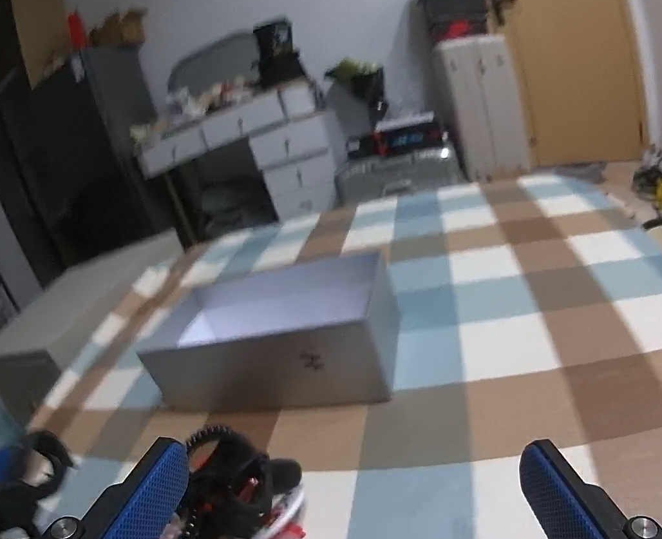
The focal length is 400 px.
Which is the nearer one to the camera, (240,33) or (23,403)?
(23,403)

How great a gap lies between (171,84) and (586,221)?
2.280m

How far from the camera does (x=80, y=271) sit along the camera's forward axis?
79.3cm

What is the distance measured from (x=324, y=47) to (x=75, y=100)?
4.437ft

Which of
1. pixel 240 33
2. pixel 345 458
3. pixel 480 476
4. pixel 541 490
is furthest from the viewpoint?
pixel 240 33

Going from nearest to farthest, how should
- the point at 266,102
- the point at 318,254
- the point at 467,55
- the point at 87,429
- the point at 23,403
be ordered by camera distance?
the point at 87,429 → the point at 318,254 → the point at 23,403 → the point at 467,55 → the point at 266,102

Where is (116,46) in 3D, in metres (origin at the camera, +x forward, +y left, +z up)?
(1.816, 1.252, 1.345)

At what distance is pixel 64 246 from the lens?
7.181 feet

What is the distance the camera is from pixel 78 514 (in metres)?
0.217

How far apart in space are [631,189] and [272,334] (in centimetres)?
189.5

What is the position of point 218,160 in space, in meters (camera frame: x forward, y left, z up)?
(2.226, 0.661, 0.651)

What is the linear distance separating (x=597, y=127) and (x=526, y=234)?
6.656ft

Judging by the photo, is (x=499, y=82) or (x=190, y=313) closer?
(x=190, y=313)

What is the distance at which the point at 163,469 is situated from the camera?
0.089m

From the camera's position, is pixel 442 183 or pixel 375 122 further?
pixel 375 122

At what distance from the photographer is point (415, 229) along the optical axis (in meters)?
0.489

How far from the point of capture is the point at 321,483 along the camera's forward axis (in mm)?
200

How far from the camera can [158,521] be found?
0.081m

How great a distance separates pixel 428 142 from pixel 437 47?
455 mm

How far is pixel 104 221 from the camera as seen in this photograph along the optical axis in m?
2.012

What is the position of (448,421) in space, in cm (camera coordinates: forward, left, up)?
(21.3, -6.9, -8.8)

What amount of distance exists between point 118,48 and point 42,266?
5.211 ft

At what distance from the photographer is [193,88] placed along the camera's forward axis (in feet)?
6.587
